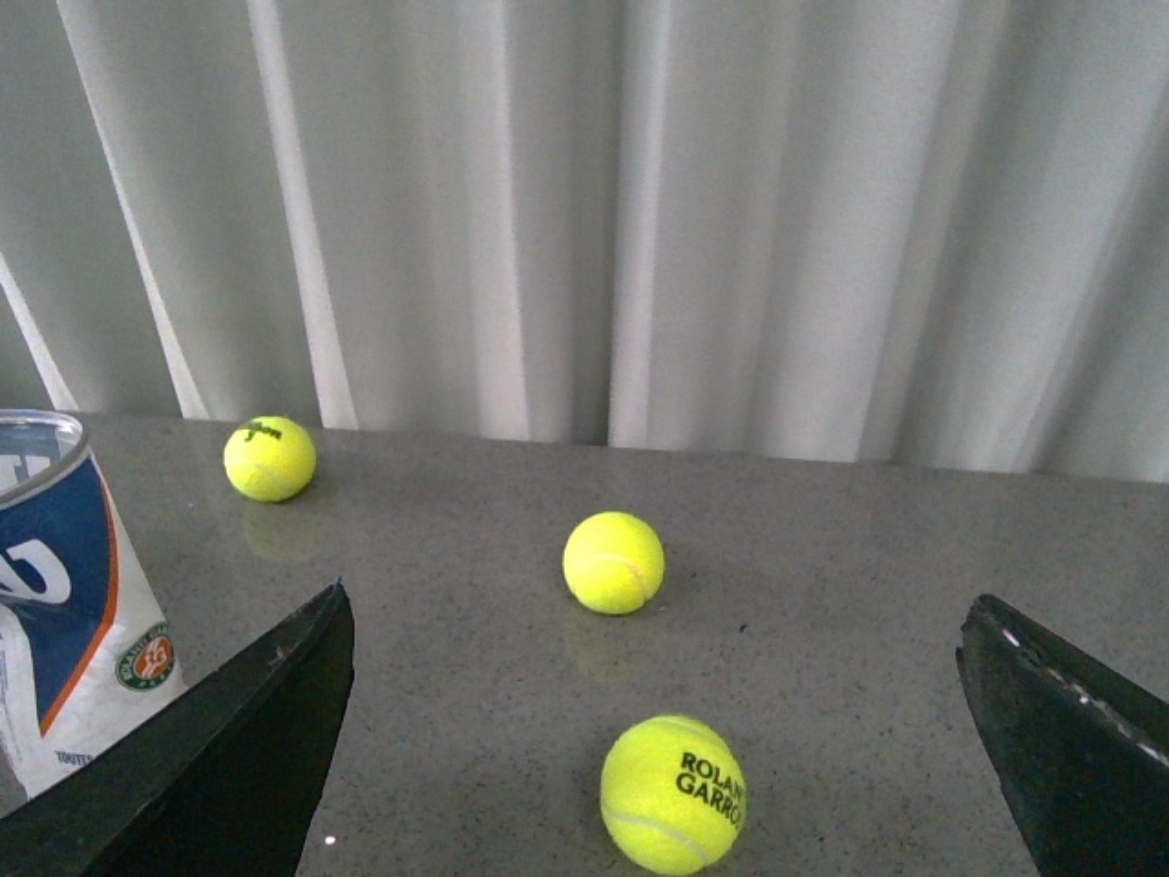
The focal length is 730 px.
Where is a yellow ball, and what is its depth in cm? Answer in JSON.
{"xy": [614, 561], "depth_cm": 46.1}
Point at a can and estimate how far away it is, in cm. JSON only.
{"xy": [86, 649], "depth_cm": 26.8}
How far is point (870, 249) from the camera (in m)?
0.574
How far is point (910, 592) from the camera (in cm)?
52.0
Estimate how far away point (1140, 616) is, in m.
0.505
